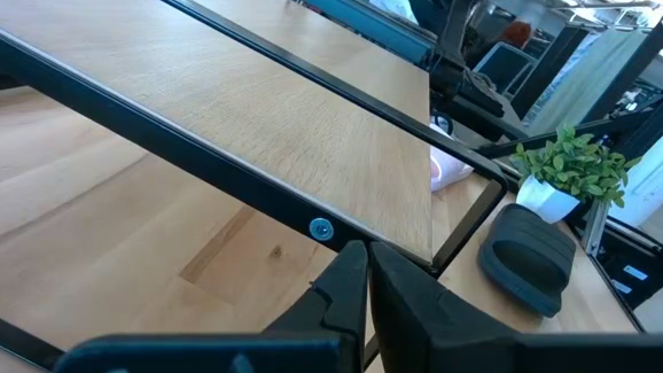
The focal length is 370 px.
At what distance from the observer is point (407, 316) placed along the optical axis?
6.6 centimetres

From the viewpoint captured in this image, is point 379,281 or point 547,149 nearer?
point 379,281

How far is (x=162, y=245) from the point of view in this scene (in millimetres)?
268

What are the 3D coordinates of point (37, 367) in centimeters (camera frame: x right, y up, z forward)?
(-14.4, -8.8, 17.9)

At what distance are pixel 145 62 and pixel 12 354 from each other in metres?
0.16

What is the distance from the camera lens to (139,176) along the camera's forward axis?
0.32 m

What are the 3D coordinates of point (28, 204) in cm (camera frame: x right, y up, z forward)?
(-20.5, -1.2, 25.0)

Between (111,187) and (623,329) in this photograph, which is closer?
(111,187)

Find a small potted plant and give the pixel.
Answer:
(569, 171)

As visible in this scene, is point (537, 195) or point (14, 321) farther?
point (537, 195)

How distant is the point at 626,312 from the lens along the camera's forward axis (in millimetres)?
531

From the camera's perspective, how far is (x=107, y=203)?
27.9 cm

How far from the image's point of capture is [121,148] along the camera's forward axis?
0.33 m

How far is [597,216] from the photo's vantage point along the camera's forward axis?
0.69m

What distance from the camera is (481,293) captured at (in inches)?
16.10

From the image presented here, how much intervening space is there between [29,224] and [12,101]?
6.27 inches

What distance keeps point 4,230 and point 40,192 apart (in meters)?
0.04

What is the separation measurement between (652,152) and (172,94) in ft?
2.96
